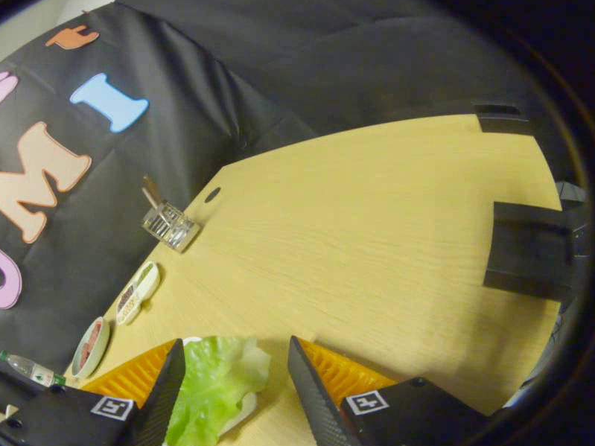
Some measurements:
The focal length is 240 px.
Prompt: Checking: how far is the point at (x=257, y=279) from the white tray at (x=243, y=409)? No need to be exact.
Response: 14 centimetres.

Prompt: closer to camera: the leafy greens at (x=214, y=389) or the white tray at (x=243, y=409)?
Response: The white tray.

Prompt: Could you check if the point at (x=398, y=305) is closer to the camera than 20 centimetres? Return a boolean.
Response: True

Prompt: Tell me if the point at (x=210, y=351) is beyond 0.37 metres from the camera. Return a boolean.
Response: False

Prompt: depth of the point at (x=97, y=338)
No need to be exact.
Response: 31 centimetres.

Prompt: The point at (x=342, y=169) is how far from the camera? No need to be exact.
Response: 27 centimetres.

